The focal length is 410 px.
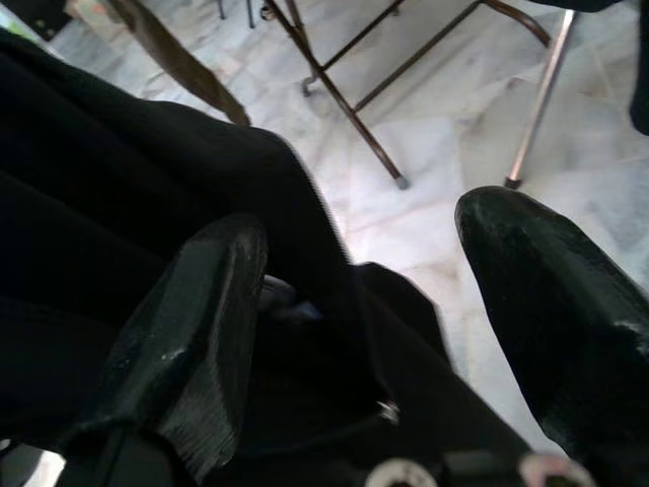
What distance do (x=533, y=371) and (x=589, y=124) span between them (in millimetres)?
977

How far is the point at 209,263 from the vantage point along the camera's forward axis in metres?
0.069

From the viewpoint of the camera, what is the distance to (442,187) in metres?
0.939

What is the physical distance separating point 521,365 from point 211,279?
5.6 centimetres

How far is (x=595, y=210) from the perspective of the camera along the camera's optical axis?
792 millimetres

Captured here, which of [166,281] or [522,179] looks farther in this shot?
[522,179]

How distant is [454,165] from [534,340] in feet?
3.086

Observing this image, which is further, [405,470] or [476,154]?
[476,154]

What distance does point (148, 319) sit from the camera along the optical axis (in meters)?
0.063

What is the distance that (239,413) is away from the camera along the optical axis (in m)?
0.074

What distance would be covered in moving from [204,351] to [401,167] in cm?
102.3

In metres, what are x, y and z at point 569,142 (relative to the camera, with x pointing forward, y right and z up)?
(0.858, 0.507, 0.204)

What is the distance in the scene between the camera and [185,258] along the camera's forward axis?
0.235 ft

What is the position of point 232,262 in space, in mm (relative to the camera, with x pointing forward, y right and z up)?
(71, -16, -4)

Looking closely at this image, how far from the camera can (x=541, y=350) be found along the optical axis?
0.220ft

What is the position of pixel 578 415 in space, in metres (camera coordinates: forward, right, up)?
(0.062, 0.038, -0.026)

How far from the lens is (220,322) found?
0.063 metres

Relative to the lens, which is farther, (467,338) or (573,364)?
(467,338)

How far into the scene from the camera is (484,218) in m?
0.084
